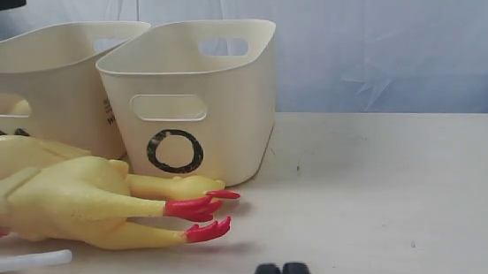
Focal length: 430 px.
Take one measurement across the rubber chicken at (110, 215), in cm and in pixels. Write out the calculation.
True size ≈ 8.7 cm
Edge pixels: (105, 248), (120, 161)
Apparent size = √((120 − 105)² + (248 − 161)²) = 88 px
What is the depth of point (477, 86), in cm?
75.5
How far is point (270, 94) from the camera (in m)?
0.581
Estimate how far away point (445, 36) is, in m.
0.724
